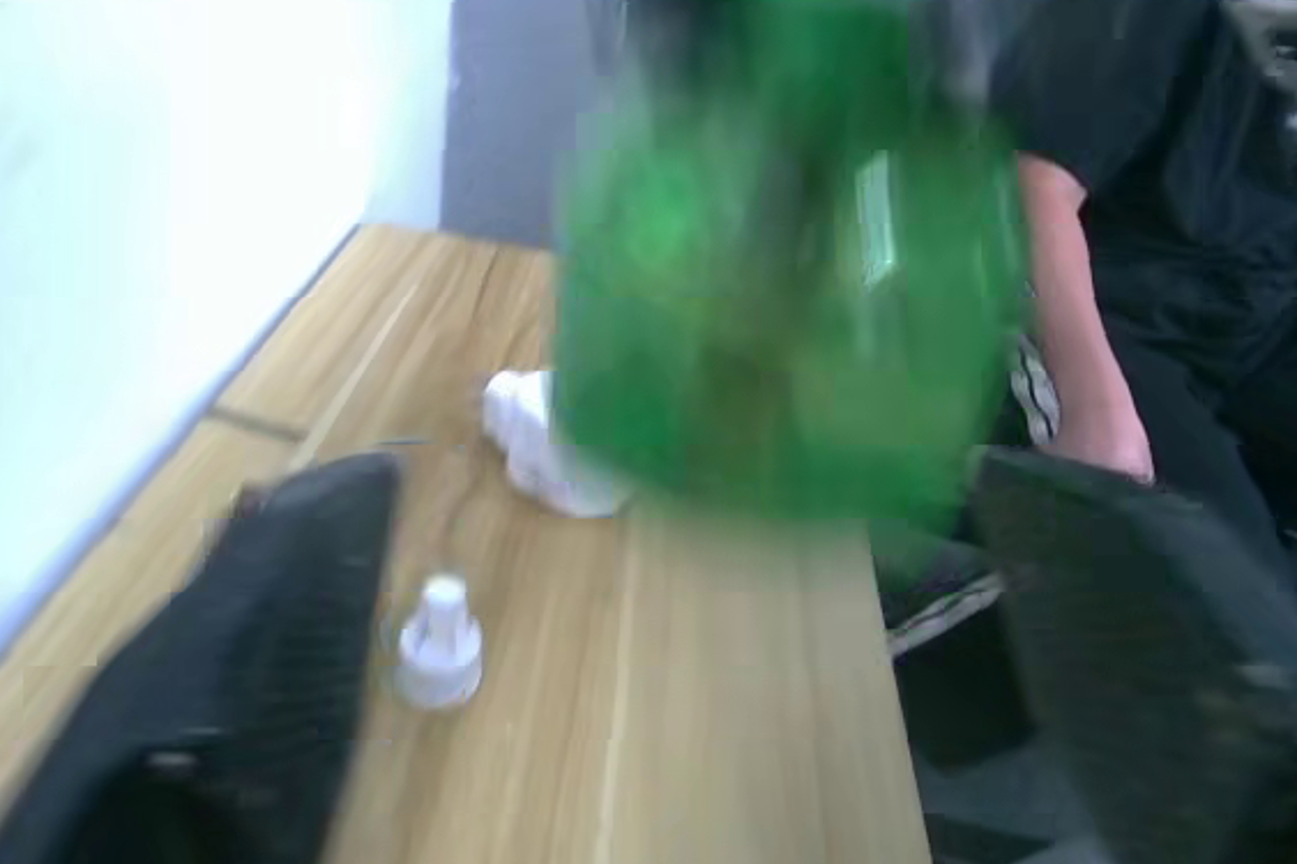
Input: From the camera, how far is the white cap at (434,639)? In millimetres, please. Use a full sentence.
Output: Seen from the camera, the white cap at (434,639) lies at a depth of 285mm.
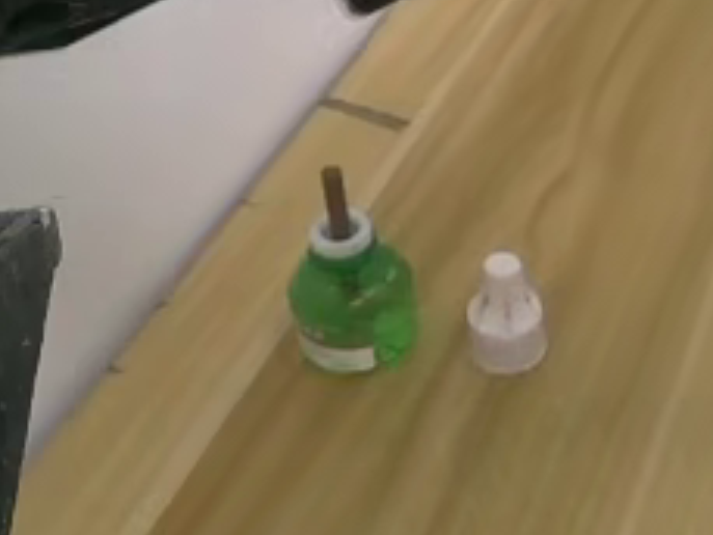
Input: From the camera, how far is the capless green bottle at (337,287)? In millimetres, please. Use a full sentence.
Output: Seen from the camera, the capless green bottle at (337,287) lies at a depth of 422mm.
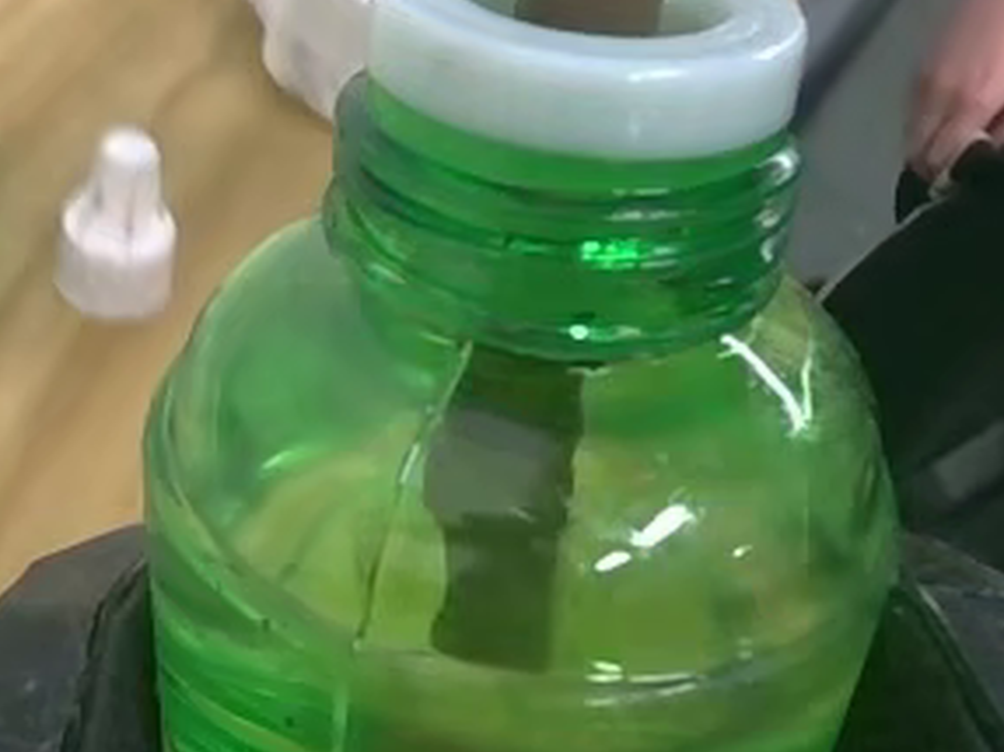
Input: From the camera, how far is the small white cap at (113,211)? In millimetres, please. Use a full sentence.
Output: Seen from the camera, the small white cap at (113,211) lies at a depth of 307mm.
